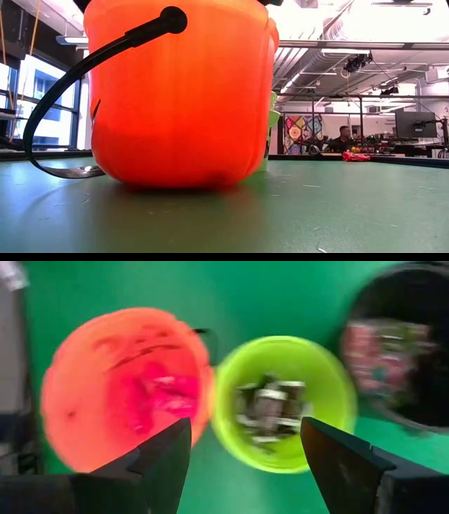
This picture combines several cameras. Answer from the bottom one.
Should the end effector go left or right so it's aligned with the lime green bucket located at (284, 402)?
right
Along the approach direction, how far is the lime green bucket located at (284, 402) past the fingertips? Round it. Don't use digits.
twenty centimetres
